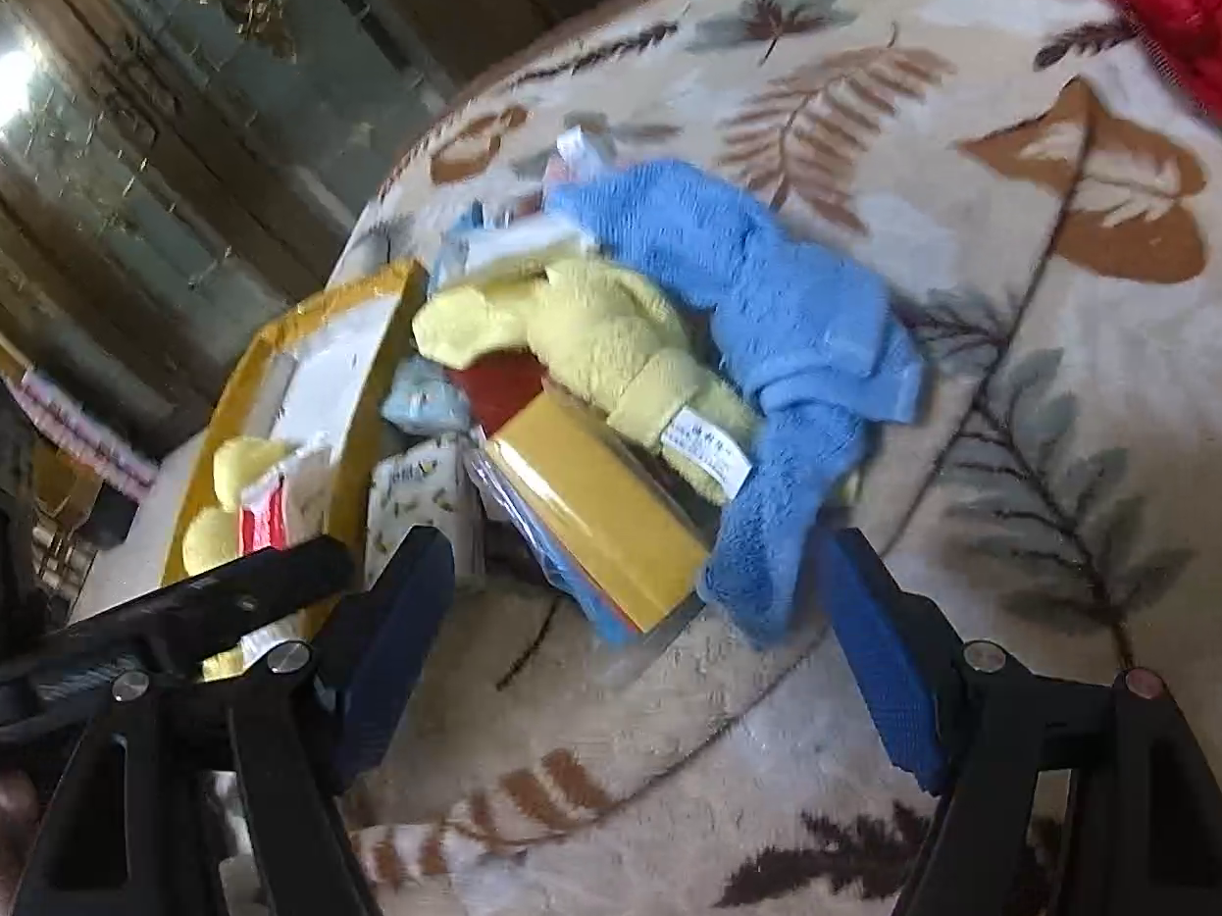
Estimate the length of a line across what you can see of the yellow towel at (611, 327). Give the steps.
Real size ≈ 4.8 cm
Edge pixels: (577, 395), (638, 274)
Apparent size = √((638 − 577)² + (395 − 274)²) = 136 px
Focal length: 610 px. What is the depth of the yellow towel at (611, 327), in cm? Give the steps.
Distance from the camera = focal length × real size ÷ apparent size = 610 × 4.8 ÷ 136 = 21.5 cm
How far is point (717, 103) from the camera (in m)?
0.36
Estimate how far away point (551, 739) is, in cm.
17.9
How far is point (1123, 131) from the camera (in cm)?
19.9
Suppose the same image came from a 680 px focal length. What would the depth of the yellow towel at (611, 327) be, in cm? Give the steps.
Distance from the camera = focal length × real size ÷ apparent size = 680 × 4.8 ÷ 136 = 24.0 cm
